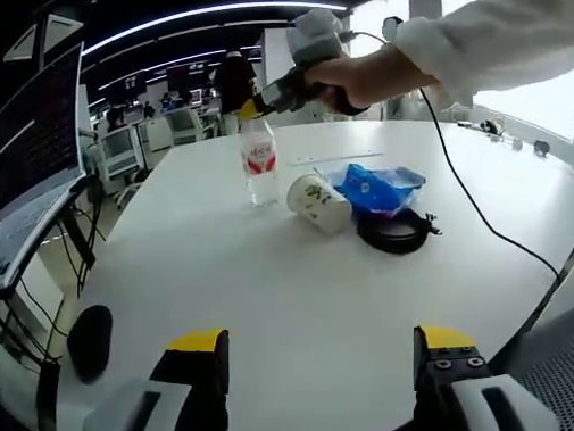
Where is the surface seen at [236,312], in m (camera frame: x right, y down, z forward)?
(-0.056, 0.102, 0.238)

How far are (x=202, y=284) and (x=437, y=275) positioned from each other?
289 millimetres

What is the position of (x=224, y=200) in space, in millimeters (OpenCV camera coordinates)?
(-126, -30, 472)

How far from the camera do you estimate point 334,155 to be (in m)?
0.670

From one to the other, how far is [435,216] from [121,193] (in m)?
3.359

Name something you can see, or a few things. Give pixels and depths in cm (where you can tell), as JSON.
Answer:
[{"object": "blue packet", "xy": [379, 190], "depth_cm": 36.7}, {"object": "clear water bottle", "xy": [258, 165]}, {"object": "paper cup", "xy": [316, 204], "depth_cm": 32.9}, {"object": "laptop", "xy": [18, 233]}, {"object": "black coiled cable", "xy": [394, 233]}, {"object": "round white table", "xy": [291, 318], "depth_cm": 22.5}]

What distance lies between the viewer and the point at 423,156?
0.636 metres

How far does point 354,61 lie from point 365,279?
25.1 centimetres

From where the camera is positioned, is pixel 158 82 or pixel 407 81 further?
pixel 158 82

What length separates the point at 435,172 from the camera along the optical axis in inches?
20.53

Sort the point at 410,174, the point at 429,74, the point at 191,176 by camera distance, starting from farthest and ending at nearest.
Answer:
the point at 191,176
the point at 410,174
the point at 429,74

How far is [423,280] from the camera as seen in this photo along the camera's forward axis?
0.241m

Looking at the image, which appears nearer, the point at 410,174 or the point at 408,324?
the point at 408,324

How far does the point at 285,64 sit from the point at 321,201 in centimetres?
605.1

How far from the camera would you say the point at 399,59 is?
194mm

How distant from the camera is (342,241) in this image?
1.065ft

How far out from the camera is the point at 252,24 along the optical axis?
4316 millimetres

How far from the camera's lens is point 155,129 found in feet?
14.527
